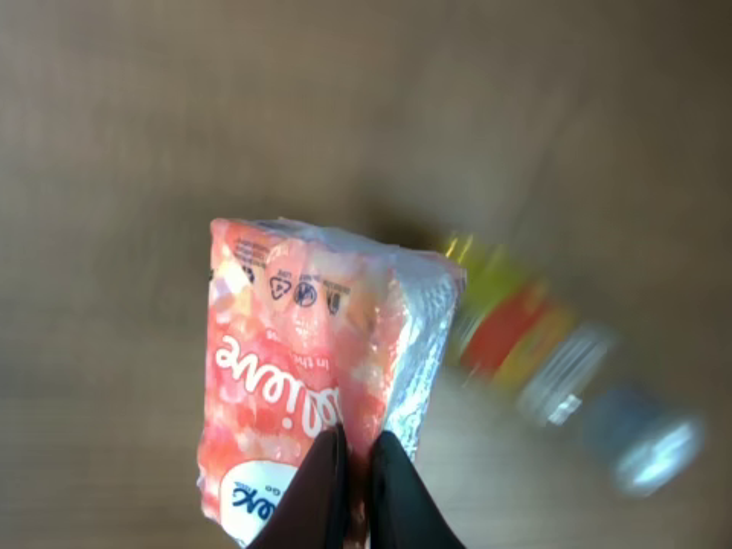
Compute the depth of the surface at (99, 232) in camera coordinates. (in cm)

23.3 centimetres

At what distance from the camera does the surface at (107, 130) appear? (in cm)

21.9 centimetres

How far is the surface at (561, 467) from me, looking through this camera? (in cm)

41.5 centimetres

Need depth of the surface at (571, 250) from the camera. (in cm)

33.6 centimetres

